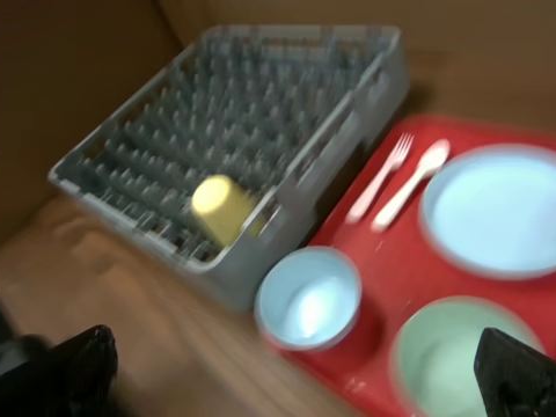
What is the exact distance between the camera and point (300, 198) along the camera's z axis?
50.4 cm

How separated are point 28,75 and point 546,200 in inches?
36.37

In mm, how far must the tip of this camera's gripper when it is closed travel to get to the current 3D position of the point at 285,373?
361

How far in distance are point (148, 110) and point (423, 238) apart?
609 millimetres

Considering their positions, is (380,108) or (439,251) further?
(380,108)

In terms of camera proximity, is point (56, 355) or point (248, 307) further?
point (248, 307)

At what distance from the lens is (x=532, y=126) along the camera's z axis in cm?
51.1

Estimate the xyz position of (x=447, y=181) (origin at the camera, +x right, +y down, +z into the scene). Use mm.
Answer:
(227, -36, 491)

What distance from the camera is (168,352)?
496mm

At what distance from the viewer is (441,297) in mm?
410

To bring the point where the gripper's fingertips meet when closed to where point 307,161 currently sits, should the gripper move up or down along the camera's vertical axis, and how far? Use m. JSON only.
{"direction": "up", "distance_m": 0.097}

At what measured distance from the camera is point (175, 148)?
71.9 centimetres

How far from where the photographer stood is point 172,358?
48.8 centimetres

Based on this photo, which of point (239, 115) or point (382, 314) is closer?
point (382, 314)

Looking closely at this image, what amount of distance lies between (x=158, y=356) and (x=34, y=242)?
445 millimetres

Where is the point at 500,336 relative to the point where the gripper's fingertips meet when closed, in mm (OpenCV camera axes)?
(47, -5, -12)

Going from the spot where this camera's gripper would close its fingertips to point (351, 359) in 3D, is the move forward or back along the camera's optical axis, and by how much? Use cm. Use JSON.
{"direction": "forward", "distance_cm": 31.0}

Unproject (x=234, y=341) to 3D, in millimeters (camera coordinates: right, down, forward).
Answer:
(-54, 166, 472)

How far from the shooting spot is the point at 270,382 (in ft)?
1.39

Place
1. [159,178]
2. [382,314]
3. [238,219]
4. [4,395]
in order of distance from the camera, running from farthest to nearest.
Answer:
[159,178]
[238,219]
[382,314]
[4,395]

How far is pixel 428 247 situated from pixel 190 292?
33.1 centimetres

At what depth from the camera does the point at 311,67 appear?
0.71 m

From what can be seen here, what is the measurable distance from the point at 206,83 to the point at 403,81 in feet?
1.35

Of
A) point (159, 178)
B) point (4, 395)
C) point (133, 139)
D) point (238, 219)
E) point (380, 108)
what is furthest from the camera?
point (133, 139)

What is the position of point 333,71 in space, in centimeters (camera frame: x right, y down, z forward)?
(10.2, -25.4, 68.8)

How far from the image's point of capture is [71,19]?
79.0 cm

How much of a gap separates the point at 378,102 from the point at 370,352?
36.9cm
